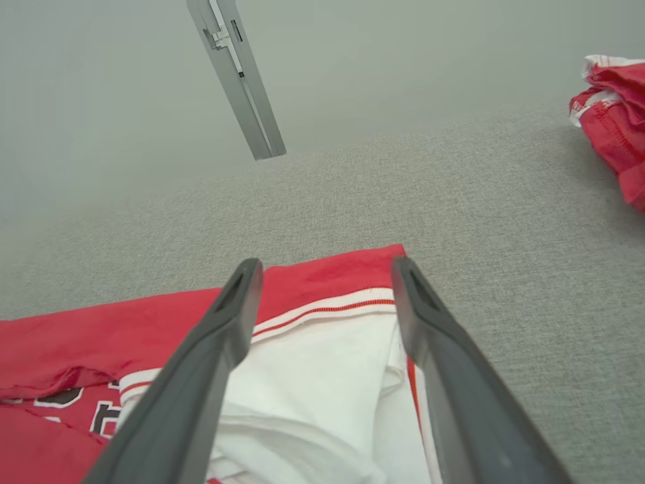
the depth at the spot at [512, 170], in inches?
10.5
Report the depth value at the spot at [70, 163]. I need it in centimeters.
78.6
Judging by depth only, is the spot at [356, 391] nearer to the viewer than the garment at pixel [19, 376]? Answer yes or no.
Yes.
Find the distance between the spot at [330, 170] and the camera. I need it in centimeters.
34.7
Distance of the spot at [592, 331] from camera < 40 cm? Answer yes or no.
Yes.
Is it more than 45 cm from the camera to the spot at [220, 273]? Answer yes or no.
No.
